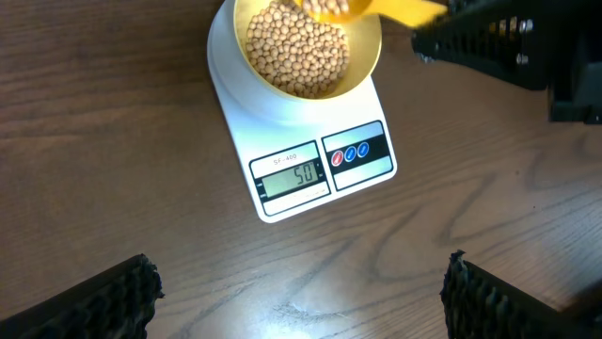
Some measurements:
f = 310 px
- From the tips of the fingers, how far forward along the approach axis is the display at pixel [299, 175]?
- 0.190m
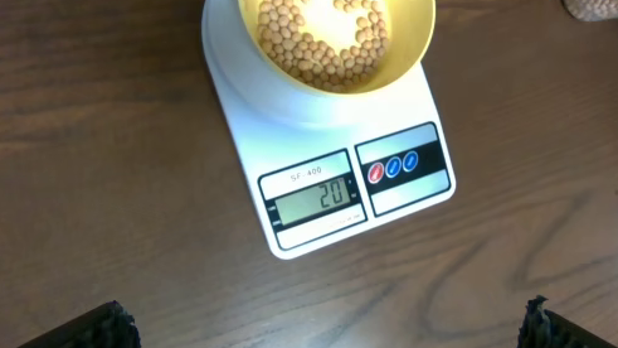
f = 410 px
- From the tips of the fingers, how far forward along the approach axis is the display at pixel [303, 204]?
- 0.182m
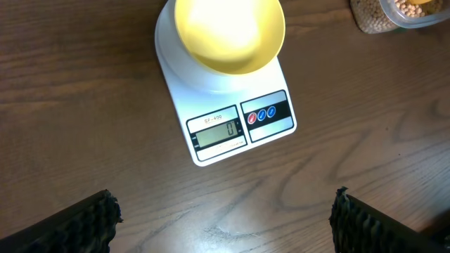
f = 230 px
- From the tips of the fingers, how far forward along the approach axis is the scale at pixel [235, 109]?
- 0.203m
